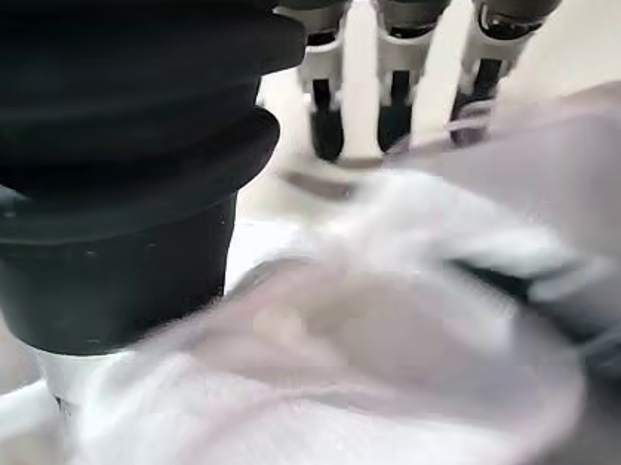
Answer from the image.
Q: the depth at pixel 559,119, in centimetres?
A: 9.3
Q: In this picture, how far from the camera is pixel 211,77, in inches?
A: 1.9
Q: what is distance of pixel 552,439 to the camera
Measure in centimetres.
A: 8.0
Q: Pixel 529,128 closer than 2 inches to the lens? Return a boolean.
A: false
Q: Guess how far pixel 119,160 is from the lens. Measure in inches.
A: 2.0
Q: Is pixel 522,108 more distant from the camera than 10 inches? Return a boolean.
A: false
